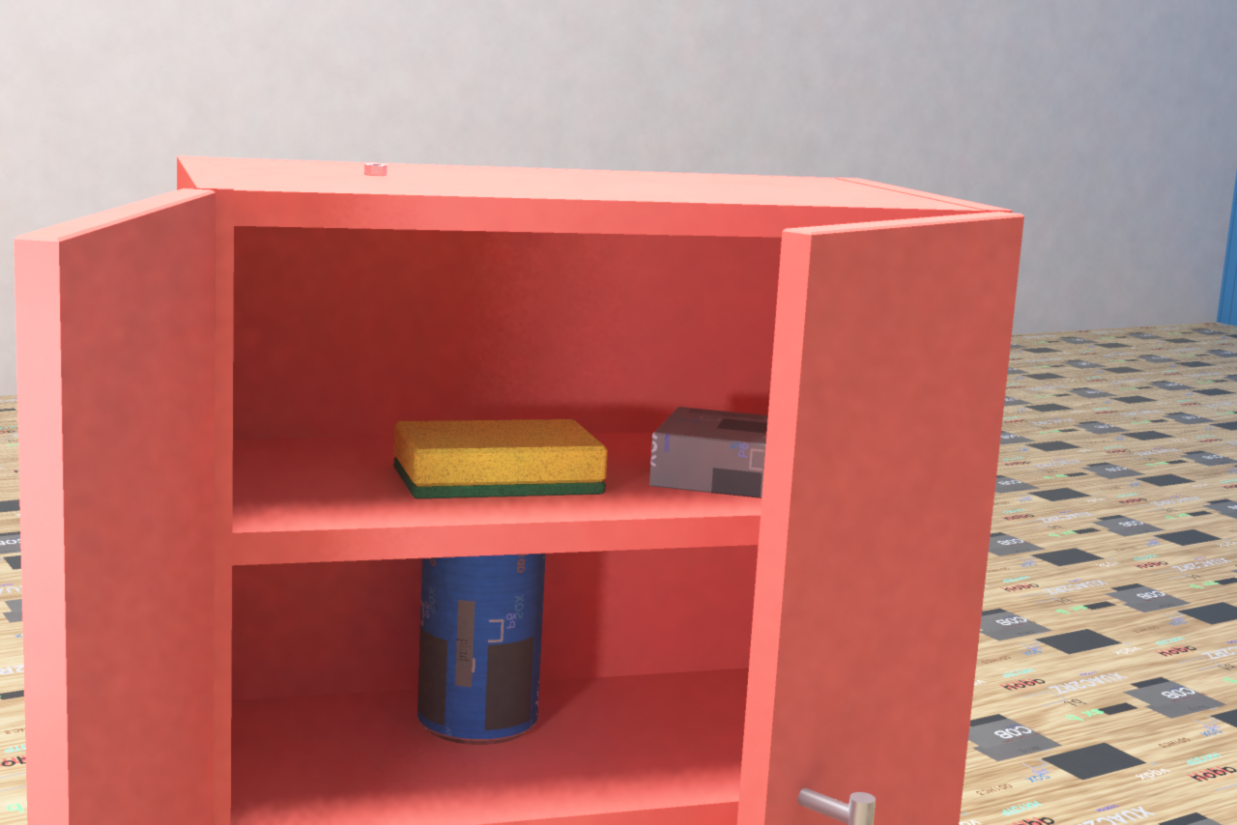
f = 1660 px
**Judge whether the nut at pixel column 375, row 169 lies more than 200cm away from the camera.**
No.

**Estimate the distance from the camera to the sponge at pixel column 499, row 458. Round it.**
Maybe 80cm.

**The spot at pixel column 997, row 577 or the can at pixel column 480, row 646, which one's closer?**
The can at pixel column 480, row 646 is nearer.

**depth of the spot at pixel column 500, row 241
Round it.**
Somewhere near 91cm.

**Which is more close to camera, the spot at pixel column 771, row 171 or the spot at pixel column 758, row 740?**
The spot at pixel column 758, row 740 is nearer.

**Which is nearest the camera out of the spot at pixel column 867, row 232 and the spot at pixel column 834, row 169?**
The spot at pixel column 867, row 232 is closest.

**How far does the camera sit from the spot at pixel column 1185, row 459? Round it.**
Estimated at 306cm.

